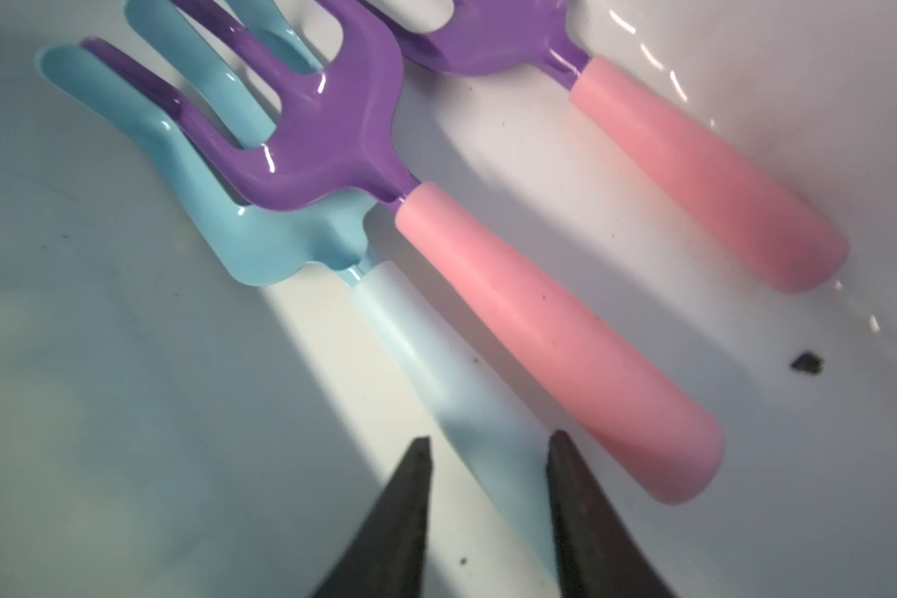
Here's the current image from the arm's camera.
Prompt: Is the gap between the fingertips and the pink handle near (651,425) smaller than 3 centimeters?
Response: No

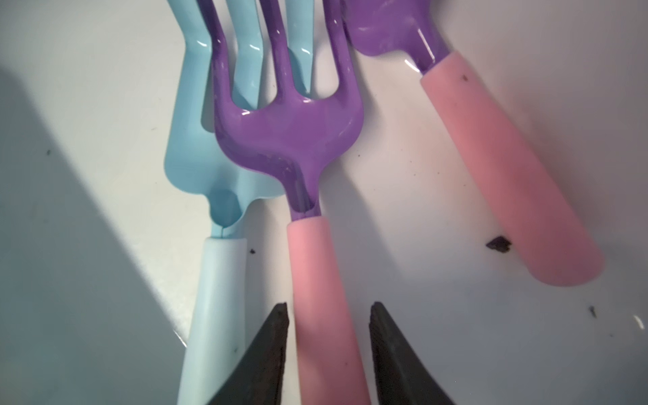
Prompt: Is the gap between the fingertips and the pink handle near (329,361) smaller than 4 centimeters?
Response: Yes

